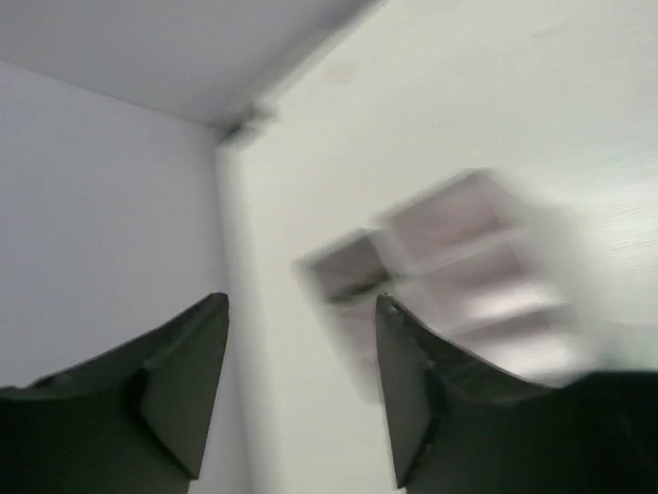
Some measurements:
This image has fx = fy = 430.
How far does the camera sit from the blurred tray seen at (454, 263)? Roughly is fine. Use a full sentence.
Seen from the camera, the blurred tray seen at (454, 263) lies at a depth of 0.36 meters.
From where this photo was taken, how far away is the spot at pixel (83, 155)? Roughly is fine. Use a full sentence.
From the lens, the spot at pixel (83, 155) is about 0.59 meters away.
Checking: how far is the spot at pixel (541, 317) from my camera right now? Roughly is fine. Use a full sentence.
Looking through the camera, the spot at pixel (541, 317) is about 0.35 meters away.
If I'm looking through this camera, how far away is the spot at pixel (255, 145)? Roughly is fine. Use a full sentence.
Seen from the camera, the spot at pixel (255, 145) lies at a depth of 0.69 meters.
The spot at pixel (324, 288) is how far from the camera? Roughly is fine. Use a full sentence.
The depth of the spot at pixel (324, 288) is 0.41 meters.
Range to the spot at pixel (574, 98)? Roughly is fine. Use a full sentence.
The picture puts the spot at pixel (574, 98) at a depth of 0.37 meters.
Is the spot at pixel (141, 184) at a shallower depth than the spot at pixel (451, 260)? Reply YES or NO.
NO
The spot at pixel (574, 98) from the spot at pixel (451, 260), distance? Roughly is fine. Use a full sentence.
The distance separating the spot at pixel (574, 98) and the spot at pixel (451, 260) is roughly 0.18 meters.
